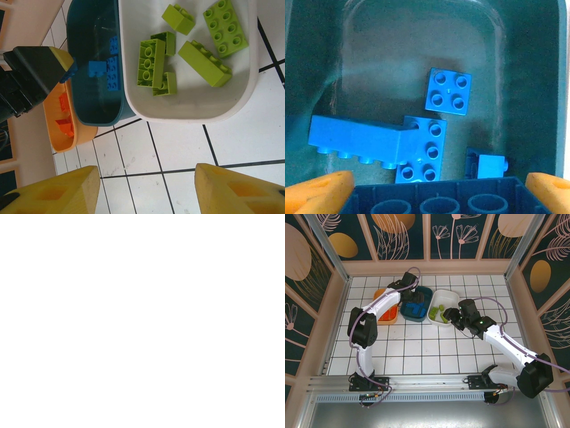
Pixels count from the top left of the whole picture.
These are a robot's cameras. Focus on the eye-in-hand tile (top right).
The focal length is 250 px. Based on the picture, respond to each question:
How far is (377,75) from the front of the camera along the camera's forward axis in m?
0.201

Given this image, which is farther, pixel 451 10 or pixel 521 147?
pixel 451 10

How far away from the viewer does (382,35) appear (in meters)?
0.201

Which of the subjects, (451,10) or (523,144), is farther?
(451,10)

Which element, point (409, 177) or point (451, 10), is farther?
point (451, 10)

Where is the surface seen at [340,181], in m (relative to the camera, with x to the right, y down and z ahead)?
(-0.029, 0.025, 0.084)

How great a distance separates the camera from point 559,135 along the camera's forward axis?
148mm

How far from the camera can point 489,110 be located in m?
0.212

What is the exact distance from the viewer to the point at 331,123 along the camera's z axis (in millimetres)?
162

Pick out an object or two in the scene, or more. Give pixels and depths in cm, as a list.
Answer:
- dark teal tray [312, 17]: 15.6 cm

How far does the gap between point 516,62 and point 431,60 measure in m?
0.069

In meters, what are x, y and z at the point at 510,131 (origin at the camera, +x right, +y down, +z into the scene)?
(0.066, 0.020, 0.197)

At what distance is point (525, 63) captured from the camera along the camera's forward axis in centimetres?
18.3

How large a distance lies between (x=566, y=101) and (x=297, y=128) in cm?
16.4

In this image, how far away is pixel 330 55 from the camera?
0.622 ft

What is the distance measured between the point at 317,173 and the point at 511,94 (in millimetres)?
160

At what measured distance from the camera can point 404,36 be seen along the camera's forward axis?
0.668 ft
